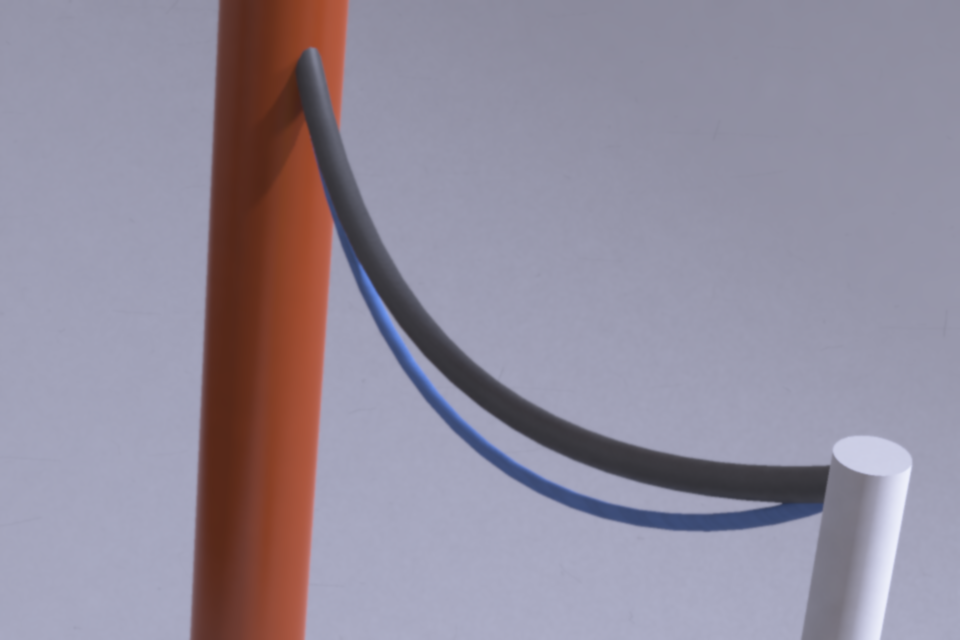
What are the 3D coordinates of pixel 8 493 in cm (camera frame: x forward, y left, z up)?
(86.6, 15.0, -5.5)

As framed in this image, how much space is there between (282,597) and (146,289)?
365 millimetres

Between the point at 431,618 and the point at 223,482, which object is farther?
the point at 431,618

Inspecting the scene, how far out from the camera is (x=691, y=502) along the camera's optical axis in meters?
0.898

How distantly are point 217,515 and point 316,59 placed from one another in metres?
0.119

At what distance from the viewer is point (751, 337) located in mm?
1009

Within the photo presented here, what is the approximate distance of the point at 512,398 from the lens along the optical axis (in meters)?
0.531

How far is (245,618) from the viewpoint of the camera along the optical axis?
65.2cm

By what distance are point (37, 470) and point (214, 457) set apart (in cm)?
25.8

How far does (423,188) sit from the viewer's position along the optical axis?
1.101 metres

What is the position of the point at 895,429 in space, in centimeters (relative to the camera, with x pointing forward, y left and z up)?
(95.5, -14.6, -3.8)

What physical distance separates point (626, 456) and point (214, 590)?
187 millimetres

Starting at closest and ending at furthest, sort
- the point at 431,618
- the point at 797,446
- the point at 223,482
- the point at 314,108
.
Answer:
1. the point at 314,108
2. the point at 223,482
3. the point at 431,618
4. the point at 797,446

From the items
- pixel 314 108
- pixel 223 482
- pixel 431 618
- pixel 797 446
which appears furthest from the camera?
pixel 797 446

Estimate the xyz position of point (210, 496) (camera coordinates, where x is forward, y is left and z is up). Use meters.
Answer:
(0.642, 0.063, -0.042)

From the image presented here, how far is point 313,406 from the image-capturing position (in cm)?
63.4

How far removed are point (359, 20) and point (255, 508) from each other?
0.650 metres

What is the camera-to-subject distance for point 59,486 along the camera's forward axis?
2.863 ft

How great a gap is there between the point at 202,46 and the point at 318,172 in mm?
626

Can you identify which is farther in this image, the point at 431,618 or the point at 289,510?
the point at 431,618

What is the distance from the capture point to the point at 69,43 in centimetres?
120.6

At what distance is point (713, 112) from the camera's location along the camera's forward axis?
1200 millimetres

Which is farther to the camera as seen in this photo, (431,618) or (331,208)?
(431,618)
